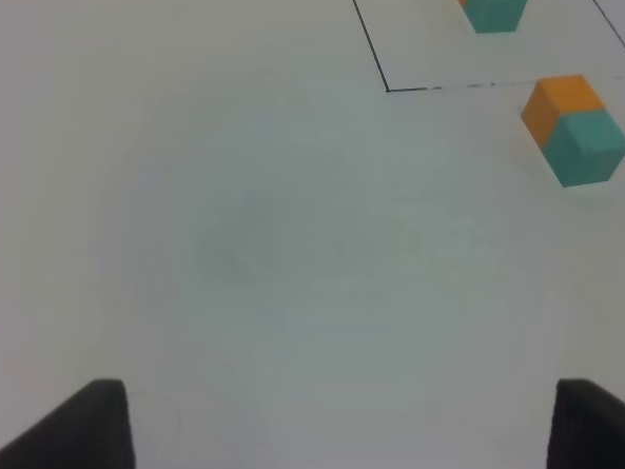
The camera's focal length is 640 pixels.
Input: How far in front of the tool tip does the teal-green cube at [587, 145] sit along the approach axis, ignoring sideways offset?
Output: Along the tool axis, the teal-green cube at [587, 145] sits beyond the tool tip by 0.349 metres.
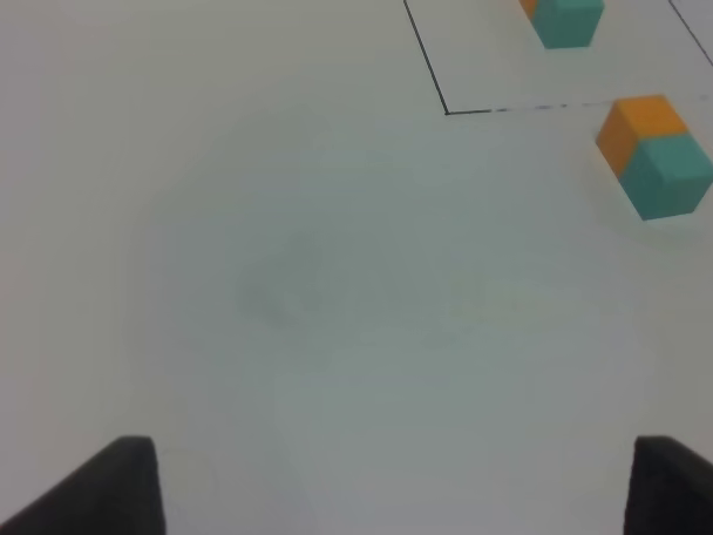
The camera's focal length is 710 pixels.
Input: How far in front of the tool tip does the teal-green cube at [669, 175] sit along the approach axis, ignoring sideways offset?
Output: Along the tool axis, the teal-green cube at [669, 175] sits beyond the tool tip by 0.347 metres.
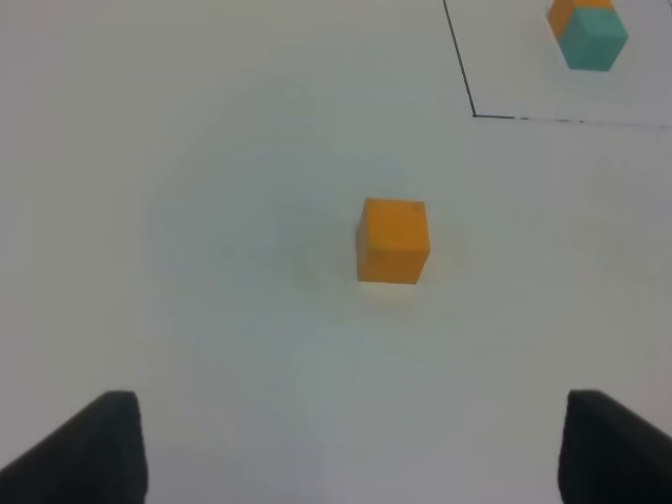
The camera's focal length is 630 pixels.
Input: How far in front of the tool tip does the orange cube at [393, 231] sit along the approach axis, ignoring sideways offset?
Output: Along the tool axis, the orange cube at [393, 231] sits beyond the tool tip by 0.267 metres.
